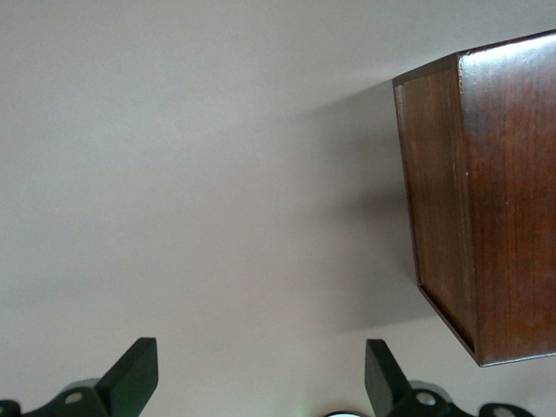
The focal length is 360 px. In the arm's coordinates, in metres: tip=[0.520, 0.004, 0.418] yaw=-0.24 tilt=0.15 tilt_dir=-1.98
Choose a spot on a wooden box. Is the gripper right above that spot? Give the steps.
Wooden box: at (485, 114)
Spot straight below the gripper: (283, 200)
Error right in the image ≈ 0.199 m
Error up in the image ≈ 0.119 m
Image right, in the arm's axes = (cos(yaw), sin(yaw)) = (cos(-0.24), sin(-0.24)) = (0.971, -0.238)
Image up, in the arm's axes = (-sin(yaw), cos(yaw)) = (0.238, 0.971)
Move = error right × image right + error up × image up = 0.199 × (0.971, -0.238) + 0.119 × (0.238, 0.971) = (0.222, 0.068) m
Goal = tip + move = (0.520, 0.004) + (0.222, 0.068) = (0.742, 0.072) m
Distance to move = √(0.222² + 0.068²) = 0.232 m
Lined up (within 0.02 m)? 0.232 ≥ 0.02, so no
